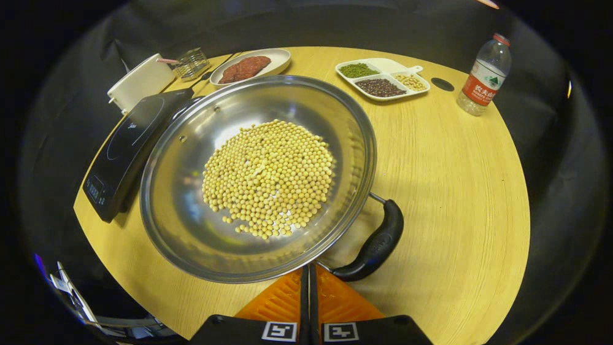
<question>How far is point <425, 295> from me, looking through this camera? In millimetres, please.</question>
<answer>About 136mm</answer>
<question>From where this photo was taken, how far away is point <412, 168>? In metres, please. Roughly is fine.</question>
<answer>About 0.22m</answer>
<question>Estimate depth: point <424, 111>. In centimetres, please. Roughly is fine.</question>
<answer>About 28cm</answer>
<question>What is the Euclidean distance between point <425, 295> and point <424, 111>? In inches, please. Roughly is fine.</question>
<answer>About 12in</answer>
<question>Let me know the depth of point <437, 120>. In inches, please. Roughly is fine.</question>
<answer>About 10in</answer>
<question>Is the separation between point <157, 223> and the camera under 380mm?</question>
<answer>Yes</answer>
